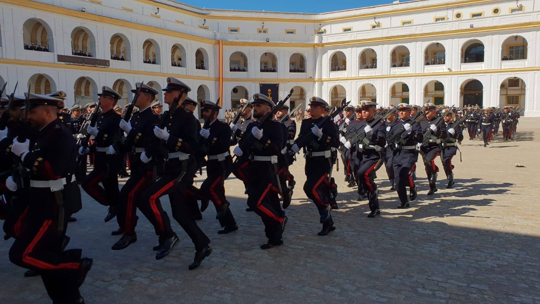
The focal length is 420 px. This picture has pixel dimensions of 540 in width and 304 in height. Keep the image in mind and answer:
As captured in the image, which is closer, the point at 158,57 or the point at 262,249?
the point at 262,249

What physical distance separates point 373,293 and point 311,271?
83 cm

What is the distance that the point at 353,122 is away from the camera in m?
8.46

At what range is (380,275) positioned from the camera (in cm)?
461

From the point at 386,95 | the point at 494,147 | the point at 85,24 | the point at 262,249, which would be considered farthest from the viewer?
the point at 386,95

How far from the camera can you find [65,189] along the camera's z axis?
3.97m

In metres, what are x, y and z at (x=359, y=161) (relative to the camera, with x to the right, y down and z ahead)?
(1.70, 0.18, 8.03)

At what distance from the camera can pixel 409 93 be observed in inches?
1667

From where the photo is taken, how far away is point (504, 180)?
1082cm

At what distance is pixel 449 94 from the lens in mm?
40375

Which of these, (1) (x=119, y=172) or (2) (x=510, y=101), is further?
(2) (x=510, y=101)

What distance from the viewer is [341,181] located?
36.6ft

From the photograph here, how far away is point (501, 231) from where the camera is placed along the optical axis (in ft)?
20.6

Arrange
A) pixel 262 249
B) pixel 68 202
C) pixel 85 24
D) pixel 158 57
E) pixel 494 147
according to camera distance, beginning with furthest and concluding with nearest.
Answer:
1. pixel 158 57
2. pixel 85 24
3. pixel 494 147
4. pixel 262 249
5. pixel 68 202

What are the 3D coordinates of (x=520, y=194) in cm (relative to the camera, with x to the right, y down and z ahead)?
(531, 90, 897)

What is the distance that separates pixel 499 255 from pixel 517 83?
4390 centimetres

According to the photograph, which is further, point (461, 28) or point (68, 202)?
point (461, 28)

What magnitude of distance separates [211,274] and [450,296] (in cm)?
246

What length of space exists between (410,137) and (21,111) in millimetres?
6371

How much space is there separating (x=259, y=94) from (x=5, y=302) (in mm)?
3821

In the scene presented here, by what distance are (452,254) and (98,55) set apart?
31.0 m

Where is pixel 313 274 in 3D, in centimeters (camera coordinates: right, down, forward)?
(48, 134, 467)

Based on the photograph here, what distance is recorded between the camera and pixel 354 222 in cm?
693
